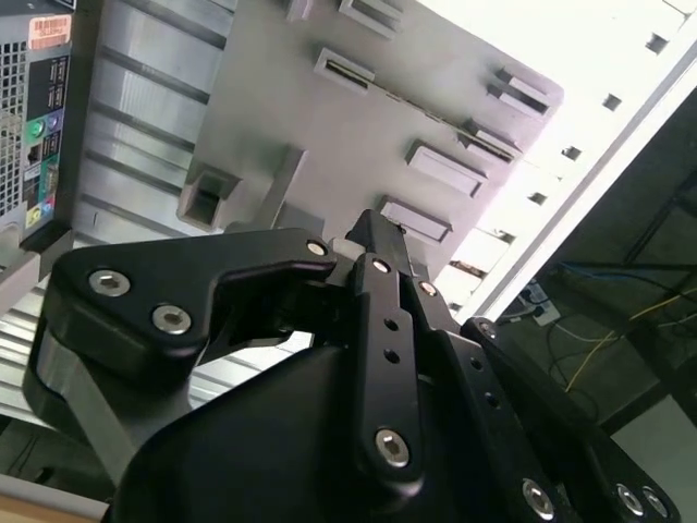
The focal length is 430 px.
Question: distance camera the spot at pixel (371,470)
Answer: approx. 6.0 centimeters

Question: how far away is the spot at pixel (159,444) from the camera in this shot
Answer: approx. 5.8 centimeters

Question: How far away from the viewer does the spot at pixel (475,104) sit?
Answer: approx. 29.0 centimeters

